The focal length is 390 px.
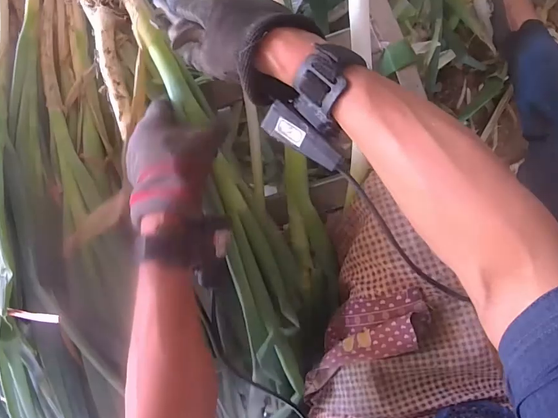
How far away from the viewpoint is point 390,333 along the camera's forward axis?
36.1cm

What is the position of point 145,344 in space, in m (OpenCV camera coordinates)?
(-0.102, 0.109, 0.286)

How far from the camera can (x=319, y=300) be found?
0.513 m

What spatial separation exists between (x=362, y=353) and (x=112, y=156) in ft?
1.192

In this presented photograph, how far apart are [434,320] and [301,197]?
0.209m

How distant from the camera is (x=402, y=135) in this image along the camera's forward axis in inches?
9.26

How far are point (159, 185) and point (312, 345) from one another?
1.045 feet

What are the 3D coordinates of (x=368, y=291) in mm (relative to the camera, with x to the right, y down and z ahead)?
(96, 83, 396)

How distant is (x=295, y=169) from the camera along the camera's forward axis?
465 millimetres

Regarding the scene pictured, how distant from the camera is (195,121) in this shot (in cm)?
39.9

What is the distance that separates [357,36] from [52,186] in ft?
1.238

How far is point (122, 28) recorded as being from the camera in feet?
1.324

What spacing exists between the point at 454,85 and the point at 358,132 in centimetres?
54.1

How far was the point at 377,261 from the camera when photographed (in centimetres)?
39.3

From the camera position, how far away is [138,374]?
27.6 centimetres

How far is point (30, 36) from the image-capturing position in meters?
0.400

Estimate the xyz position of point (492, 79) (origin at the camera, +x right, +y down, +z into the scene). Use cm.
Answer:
(42.2, -24.0, 64.5)

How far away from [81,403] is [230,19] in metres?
0.489
